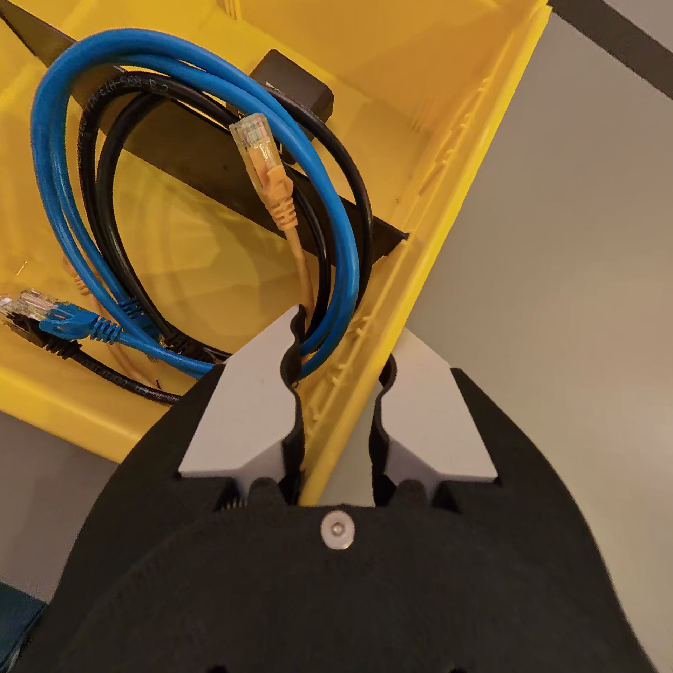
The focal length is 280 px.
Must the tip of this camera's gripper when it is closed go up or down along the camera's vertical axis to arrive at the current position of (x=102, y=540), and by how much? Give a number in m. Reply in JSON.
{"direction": "down", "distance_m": 0.052}

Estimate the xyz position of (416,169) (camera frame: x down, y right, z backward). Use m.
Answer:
(-0.121, 0.058, -0.205)

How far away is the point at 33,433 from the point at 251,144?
0.20 metres

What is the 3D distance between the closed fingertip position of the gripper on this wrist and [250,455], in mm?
99

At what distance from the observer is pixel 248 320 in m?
0.19

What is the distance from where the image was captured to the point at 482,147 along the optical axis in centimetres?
11.5

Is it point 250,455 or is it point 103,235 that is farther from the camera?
point 103,235

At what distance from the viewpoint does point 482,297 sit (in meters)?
0.21

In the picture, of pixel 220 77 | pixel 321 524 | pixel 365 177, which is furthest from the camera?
pixel 365 177

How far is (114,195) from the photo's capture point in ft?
0.59

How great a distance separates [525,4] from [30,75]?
0.25 metres

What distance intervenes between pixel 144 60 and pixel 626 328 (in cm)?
34.5

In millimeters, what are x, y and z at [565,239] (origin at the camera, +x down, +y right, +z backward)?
(-79, 187, -231)

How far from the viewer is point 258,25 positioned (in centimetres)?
20.1

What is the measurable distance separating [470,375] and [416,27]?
222 mm

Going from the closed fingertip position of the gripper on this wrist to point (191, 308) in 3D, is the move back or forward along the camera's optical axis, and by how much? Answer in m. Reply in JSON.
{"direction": "forward", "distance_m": 0.029}

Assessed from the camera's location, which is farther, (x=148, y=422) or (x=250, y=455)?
(x=148, y=422)

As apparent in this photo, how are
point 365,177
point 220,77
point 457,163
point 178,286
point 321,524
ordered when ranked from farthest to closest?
point 365,177
point 178,286
point 457,163
point 220,77
point 321,524

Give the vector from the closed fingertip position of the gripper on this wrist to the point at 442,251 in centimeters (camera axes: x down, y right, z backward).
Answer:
(-5.0, 8.0, -6.2)

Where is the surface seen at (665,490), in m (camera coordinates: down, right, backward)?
(0.119, 0.255, -0.219)

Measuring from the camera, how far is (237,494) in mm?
64

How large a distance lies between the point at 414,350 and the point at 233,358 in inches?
2.50

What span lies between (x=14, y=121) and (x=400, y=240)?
200mm

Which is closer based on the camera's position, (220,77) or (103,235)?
(220,77)

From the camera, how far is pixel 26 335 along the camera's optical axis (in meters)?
0.13

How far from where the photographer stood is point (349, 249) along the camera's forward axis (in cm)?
10.9

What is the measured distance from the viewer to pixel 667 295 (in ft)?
0.78
